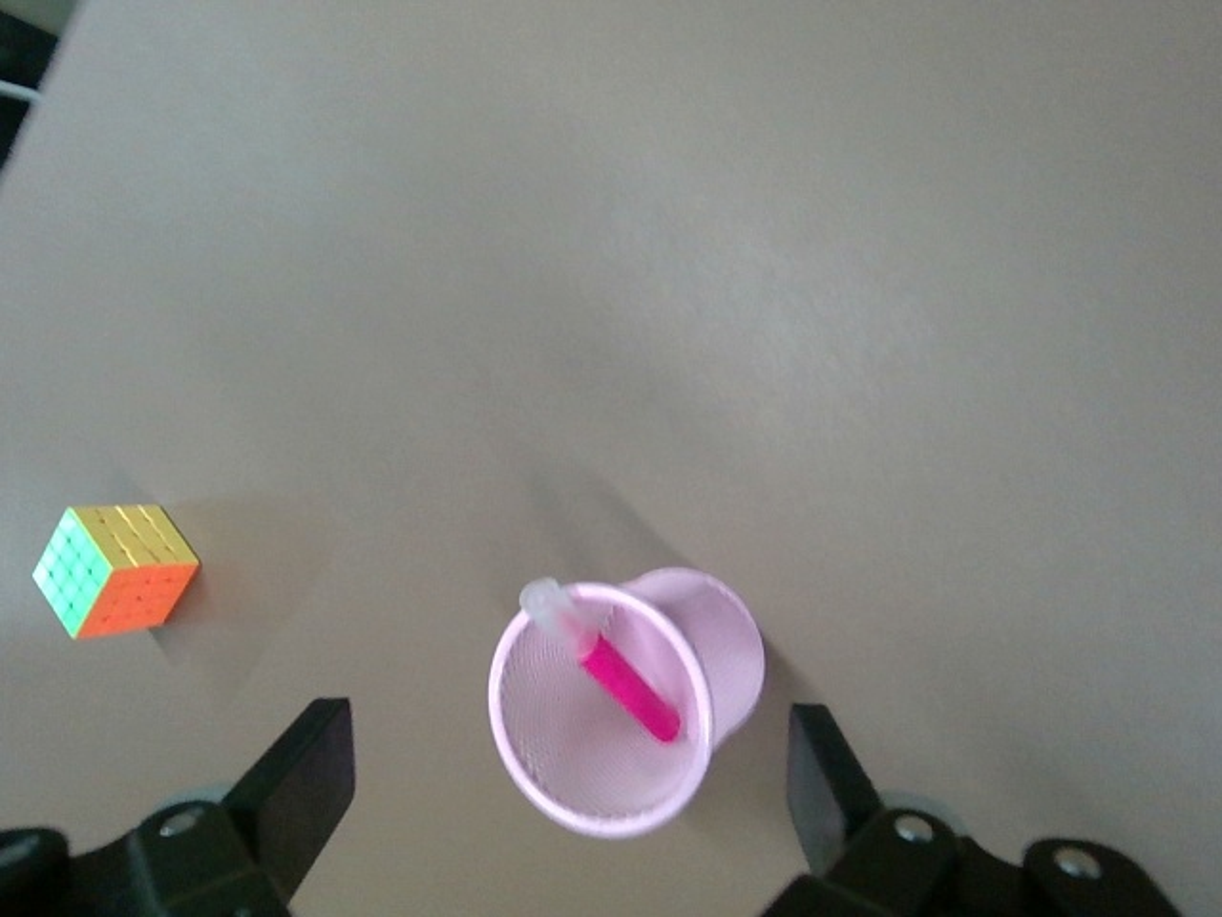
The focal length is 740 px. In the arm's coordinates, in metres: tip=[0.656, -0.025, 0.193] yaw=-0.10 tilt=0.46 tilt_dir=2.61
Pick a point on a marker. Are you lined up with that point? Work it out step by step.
Marker: pixel (632, 686)
Going straight down, the gripper lands at: (701, 674)
Offset right in the picture ~ -0.045 m
Offset up in the picture ~ -0.015 m
Picture right, in the arm's axes = (cos(yaw), sin(yaw)) = (cos(-0.10), sin(-0.10)) = (0.995, -0.100)
Picture up, in the arm's axes = (-sin(yaw), cos(yaw)) = (0.100, 0.995)
Move = offset right * picture right + offset up * picture up = -0.045 * (0.995, -0.100) + (-0.015) * (0.100, 0.995) = (-0.046, -0.010) m
Goal = tip + move = (0.656, -0.025) + (-0.046, -0.010) = (0.610, -0.035) m
Length of the move = sqrt((-0.046)**2 + (-0.010)**2) = 0.047 m
Lined up (within 0.02 m)? 0.047 >= 0.02, so no
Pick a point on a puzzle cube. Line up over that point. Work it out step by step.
Puzzle cube: pixel (113, 570)
Going straight down, the gripper lands at: (701, 674)
Offset right in the picture ~ -0.381 m
Offset up in the picture ~ 0.032 m
Picture right, in the arm's axes = (cos(yaw), sin(yaw)) = (cos(-0.10), sin(-0.10)) = (0.995, -0.100)
Picture up, in the arm's axes = (-sin(yaw), cos(yaw)) = (0.100, 0.995)
Move = offset right * picture right + offset up * picture up = -0.381 * (0.995, -0.100) + 0.032 * (0.100, 0.995) = (-0.376, 0.070) m
Goal = tip + move = (0.656, -0.025) + (-0.376, 0.070) = (0.280, 0.045) m
Length of the move = sqrt((-0.376)**2 + 0.070**2) = 0.382 m
Lined up before moving (within 0.02 m)? 0.382 >= 0.02, so no
